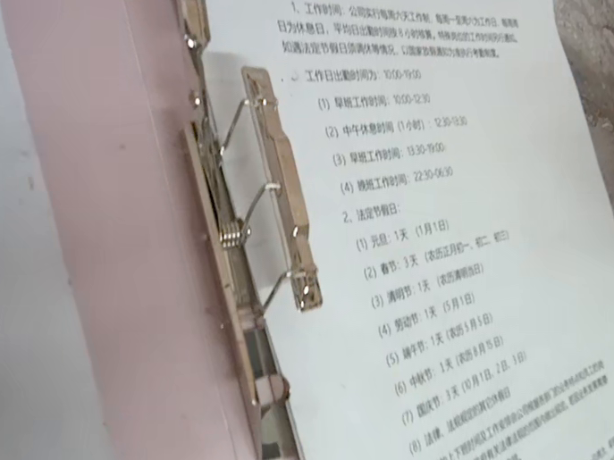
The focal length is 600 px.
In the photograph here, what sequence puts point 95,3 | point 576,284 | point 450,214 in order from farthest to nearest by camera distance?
point 576,284
point 450,214
point 95,3

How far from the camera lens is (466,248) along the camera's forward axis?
243 millimetres

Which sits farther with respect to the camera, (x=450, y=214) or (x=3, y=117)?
(x=450, y=214)

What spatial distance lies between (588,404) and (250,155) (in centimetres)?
19.4

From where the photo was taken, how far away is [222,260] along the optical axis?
0.17 metres

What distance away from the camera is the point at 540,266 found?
267 mm

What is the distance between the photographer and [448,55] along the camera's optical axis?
0.26m

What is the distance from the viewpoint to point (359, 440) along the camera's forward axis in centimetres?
19.0

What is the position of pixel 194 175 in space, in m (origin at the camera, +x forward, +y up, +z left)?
(0.180, 0.014, 0.033)

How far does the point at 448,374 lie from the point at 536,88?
0.488 ft

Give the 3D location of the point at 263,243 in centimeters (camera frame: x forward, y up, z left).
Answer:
(18.4, -0.4, 1.3)

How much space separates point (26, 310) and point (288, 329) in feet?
0.24

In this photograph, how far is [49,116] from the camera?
159 millimetres

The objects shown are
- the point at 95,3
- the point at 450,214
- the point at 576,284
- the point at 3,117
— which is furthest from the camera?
the point at 576,284

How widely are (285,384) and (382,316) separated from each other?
4.7cm

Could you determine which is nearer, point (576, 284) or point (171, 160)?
point (171, 160)

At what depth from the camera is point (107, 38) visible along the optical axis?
0.17 metres

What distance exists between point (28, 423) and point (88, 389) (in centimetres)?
1.4

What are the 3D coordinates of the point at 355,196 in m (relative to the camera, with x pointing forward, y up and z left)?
(0.215, 0.011, -0.018)

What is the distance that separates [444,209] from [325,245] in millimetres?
64

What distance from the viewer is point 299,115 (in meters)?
0.21

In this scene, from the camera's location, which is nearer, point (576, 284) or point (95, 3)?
point (95, 3)

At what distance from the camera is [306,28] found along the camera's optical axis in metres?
0.22
